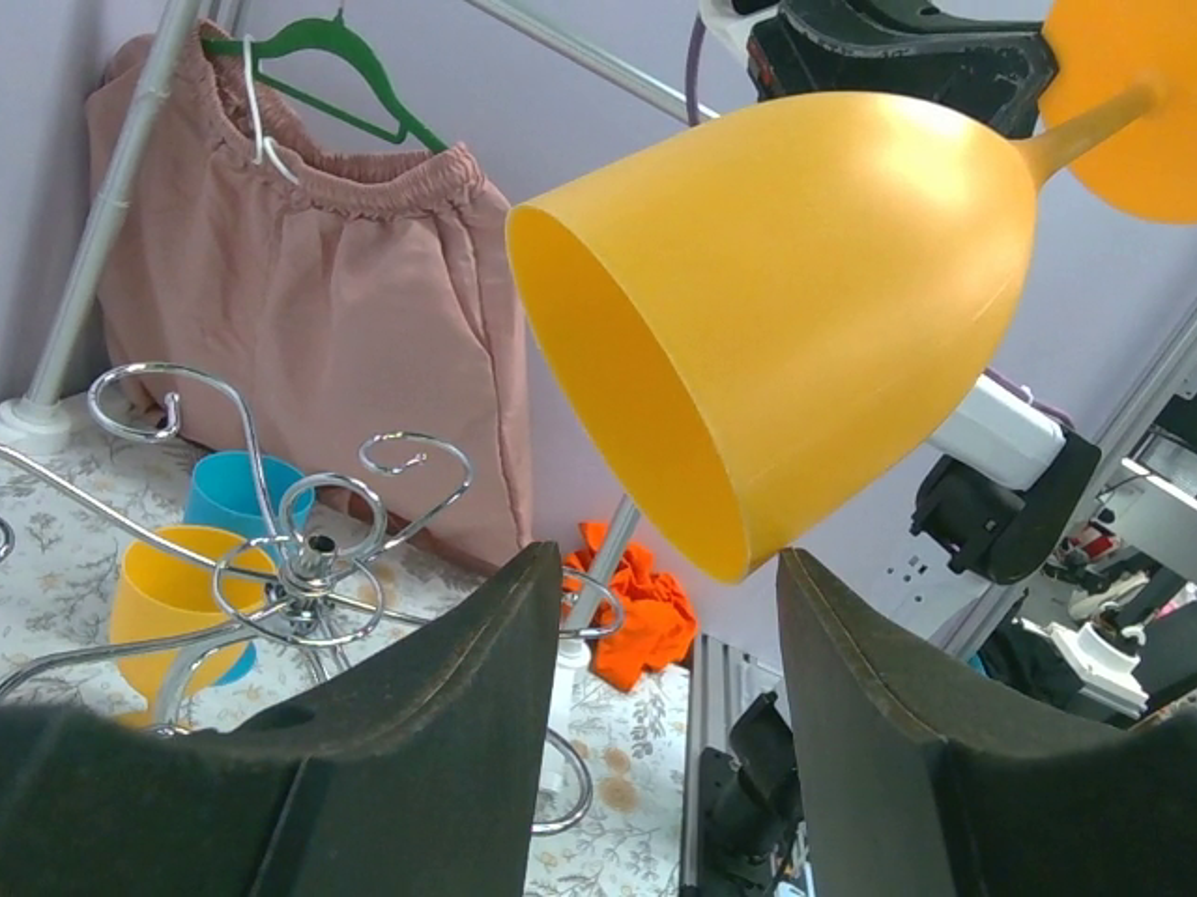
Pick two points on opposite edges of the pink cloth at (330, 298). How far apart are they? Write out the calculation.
Physical size ≈ 38.4 cm
Edges: (130, 214), (524, 380)
Size in the image = √((524 - 130)² + (380 - 214)²) = 428 px
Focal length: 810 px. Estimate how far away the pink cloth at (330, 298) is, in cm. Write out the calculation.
Depth = focal length · physical size / size in the image = 810 · 38.4 / 428 = 72.7 cm
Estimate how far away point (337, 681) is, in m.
0.086
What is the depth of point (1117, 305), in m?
0.870
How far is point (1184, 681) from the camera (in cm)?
168.0
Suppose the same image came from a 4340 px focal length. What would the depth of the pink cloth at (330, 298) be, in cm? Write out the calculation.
Depth = focal length · physical size / size in the image = 4340 · 38.4 / 428 = 389.4 cm
